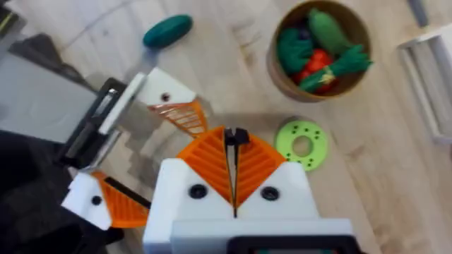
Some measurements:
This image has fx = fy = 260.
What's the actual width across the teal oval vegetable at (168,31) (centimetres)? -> 4
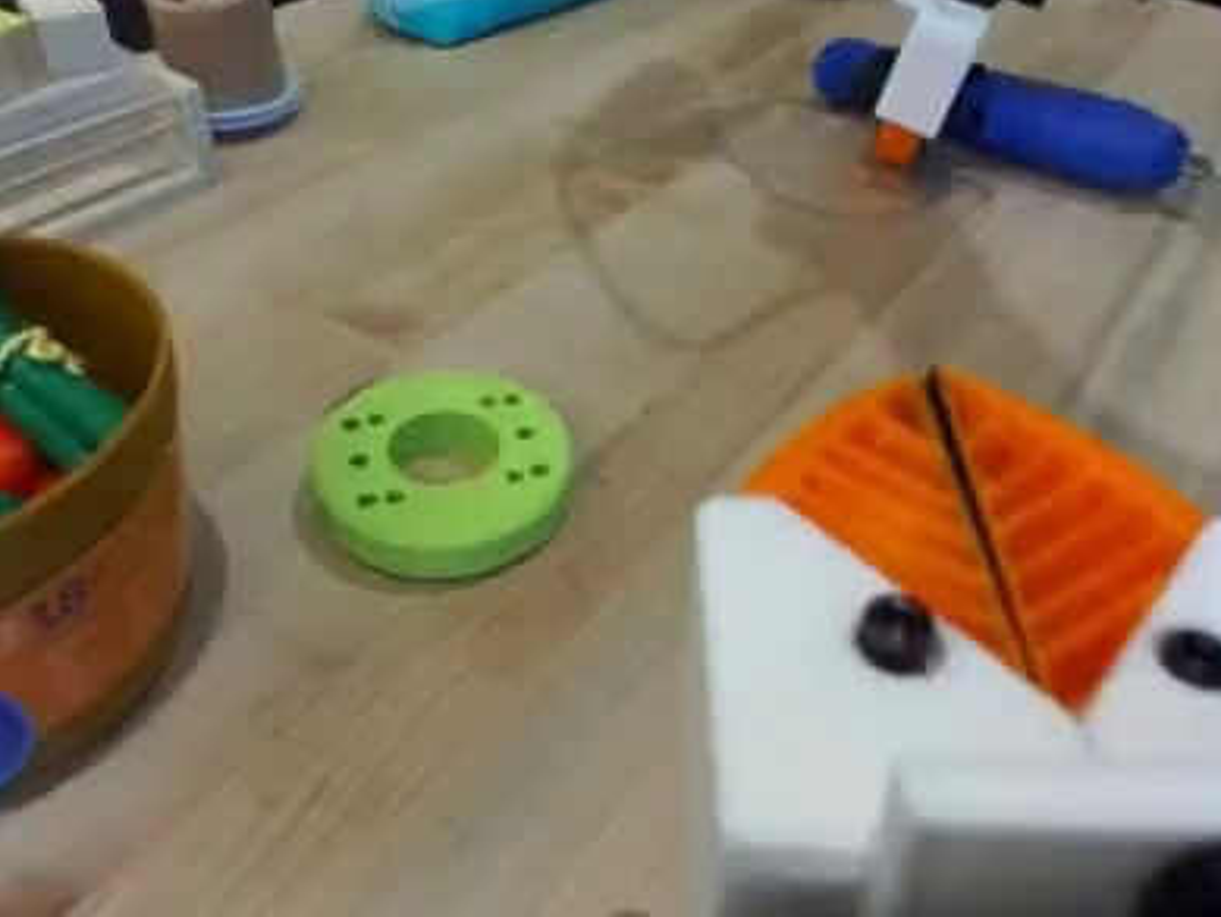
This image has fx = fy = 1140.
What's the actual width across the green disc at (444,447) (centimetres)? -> 9
